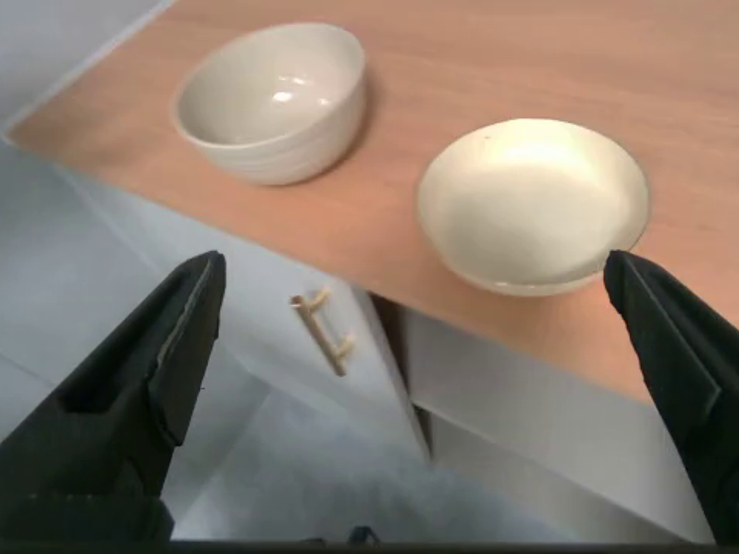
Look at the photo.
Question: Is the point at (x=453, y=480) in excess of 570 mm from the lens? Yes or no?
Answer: Yes

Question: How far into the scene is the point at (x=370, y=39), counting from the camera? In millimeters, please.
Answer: I'd estimate 518 mm.

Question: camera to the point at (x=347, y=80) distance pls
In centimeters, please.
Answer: It's about 41 cm away.

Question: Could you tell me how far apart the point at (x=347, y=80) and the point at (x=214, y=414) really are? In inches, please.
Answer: It comes to 32 in.

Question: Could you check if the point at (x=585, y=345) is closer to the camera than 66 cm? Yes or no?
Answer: Yes

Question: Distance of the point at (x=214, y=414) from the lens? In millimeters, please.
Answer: Depth: 1030 mm.

